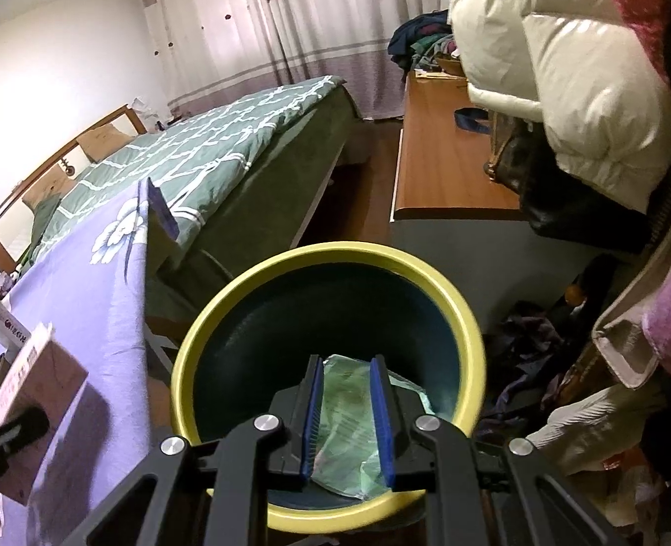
The image puts point (286,73) at a depth of 7.9 feet.
The camera sees point (505,346) at a depth of 1.9 feet.
Checking point (375,197) against point (443,186), the one with less depth is point (443,186).
The depth of point (160,100) is 8.5 feet.
From the viewpoint of this photo, point (377,114) is 8.2 feet away.
